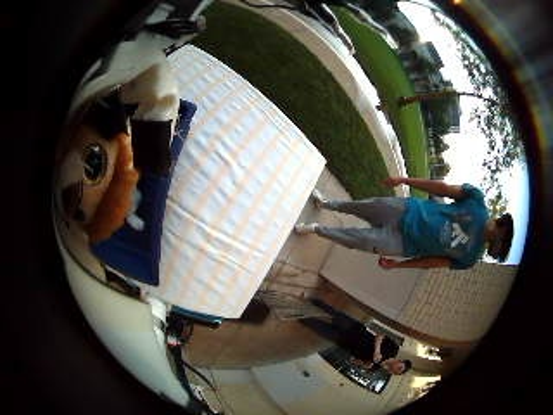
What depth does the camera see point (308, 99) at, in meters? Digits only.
1.34

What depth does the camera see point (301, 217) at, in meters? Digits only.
1.36

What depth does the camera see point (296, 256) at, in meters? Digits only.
1.37

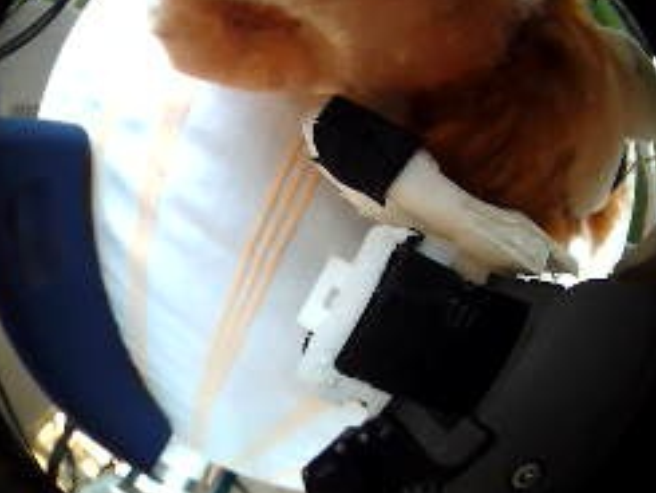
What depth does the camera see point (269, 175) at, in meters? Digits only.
0.07

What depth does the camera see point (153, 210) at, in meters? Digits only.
0.08

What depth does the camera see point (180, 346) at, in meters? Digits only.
0.11

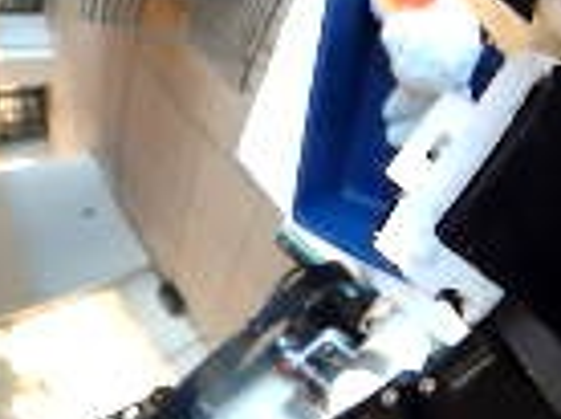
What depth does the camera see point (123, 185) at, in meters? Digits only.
3.40

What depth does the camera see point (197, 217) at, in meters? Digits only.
2.41

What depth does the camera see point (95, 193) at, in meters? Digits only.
3.77

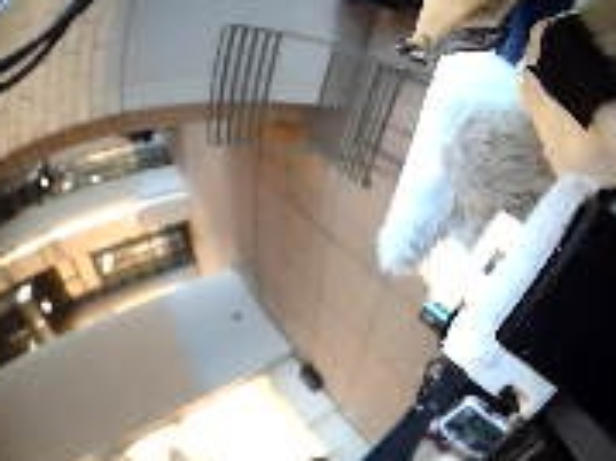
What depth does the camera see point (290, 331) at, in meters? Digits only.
3.21

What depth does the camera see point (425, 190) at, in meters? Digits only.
0.36

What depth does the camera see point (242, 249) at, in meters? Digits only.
3.89

